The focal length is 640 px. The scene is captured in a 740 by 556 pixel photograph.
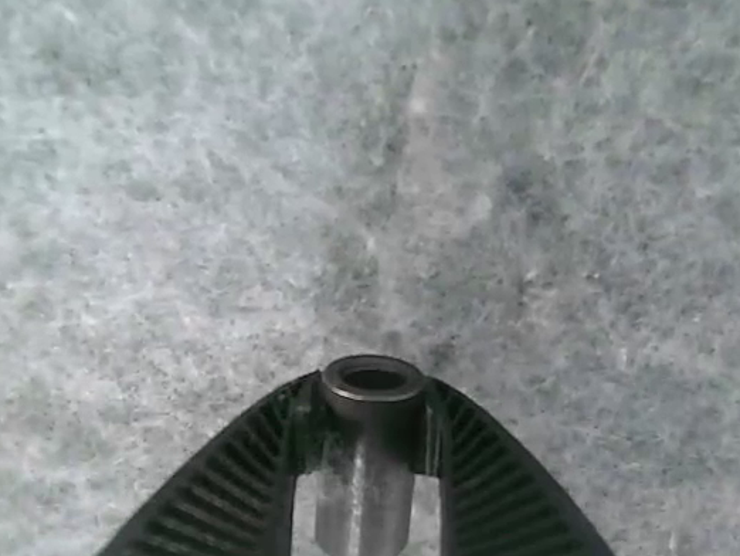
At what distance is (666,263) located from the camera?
4.96 inches

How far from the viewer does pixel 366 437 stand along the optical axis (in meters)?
0.112

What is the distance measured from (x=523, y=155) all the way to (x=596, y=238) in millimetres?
22

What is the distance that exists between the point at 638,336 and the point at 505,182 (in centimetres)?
4.3

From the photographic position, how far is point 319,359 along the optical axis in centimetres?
14.0

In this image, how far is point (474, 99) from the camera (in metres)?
0.119

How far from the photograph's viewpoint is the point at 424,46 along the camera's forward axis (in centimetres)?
11.7

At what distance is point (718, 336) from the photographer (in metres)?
0.130

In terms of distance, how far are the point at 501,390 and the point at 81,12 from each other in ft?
0.363

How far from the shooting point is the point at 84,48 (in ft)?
0.404

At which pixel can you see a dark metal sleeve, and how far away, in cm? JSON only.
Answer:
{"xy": [367, 484], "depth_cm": 11.5}

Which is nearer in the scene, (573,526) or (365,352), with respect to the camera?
(573,526)

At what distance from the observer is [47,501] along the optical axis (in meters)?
0.158

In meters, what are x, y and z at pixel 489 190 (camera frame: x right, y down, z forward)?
(0.023, -0.017, 0.124)

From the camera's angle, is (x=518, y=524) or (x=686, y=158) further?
(x=686, y=158)

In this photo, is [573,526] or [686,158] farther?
[686,158]

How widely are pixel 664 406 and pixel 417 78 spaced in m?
0.086

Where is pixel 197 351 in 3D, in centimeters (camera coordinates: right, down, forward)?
(-3.8, 1.6, 14.2)
